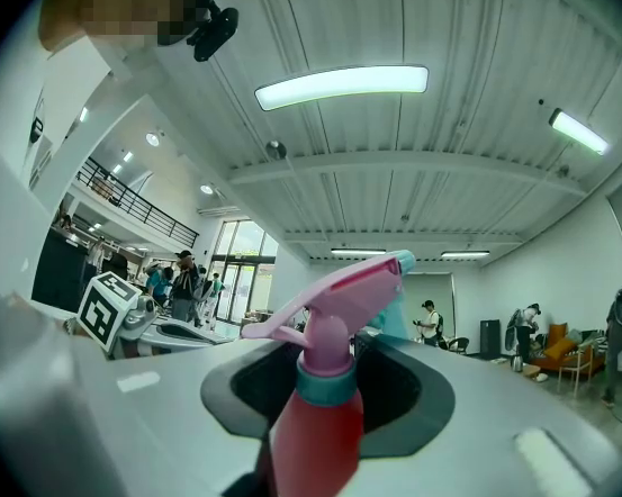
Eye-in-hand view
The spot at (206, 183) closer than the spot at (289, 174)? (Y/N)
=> N
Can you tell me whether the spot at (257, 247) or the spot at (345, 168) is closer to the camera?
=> the spot at (345, 168)
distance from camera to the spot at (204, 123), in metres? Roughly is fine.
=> around 1.5m
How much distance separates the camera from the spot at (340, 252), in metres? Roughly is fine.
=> around 3.8m
